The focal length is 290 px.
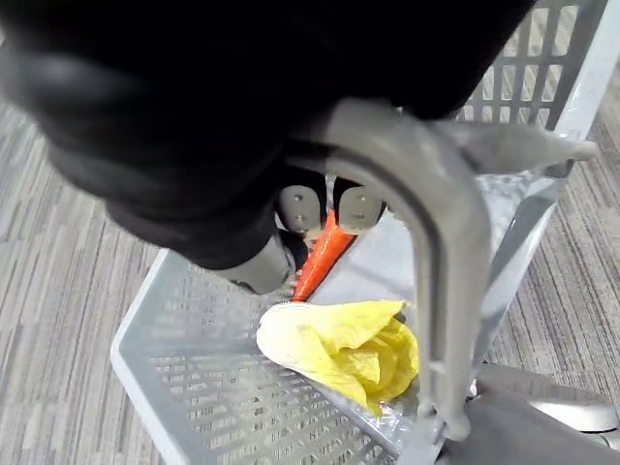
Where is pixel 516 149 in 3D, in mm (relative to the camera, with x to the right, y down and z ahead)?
(54, -24, 73)

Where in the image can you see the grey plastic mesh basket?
(185, 379)

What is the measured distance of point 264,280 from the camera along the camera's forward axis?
0.10 m

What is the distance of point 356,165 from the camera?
66 millimetres

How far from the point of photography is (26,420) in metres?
0.79

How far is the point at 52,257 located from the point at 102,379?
1.678 ft

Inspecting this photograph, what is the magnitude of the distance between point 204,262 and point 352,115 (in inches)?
2.12

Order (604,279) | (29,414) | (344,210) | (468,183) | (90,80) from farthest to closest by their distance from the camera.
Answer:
(29,414), (604,279), (344,210), (468,183), (90,80)

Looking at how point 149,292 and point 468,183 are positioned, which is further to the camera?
point 149,292

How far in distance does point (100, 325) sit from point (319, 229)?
97.8 centimetres

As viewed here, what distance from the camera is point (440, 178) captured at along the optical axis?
0.06m

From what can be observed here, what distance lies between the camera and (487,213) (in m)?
0.07

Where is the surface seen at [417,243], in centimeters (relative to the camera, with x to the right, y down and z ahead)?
(3.0, 0.0, 7.7)

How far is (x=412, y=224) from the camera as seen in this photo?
0.07 meters

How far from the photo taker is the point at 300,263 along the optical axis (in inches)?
4.79

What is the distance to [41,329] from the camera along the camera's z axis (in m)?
0.90

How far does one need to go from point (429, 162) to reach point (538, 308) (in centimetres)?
54.6

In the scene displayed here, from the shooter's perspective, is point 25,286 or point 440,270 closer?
point 440,270
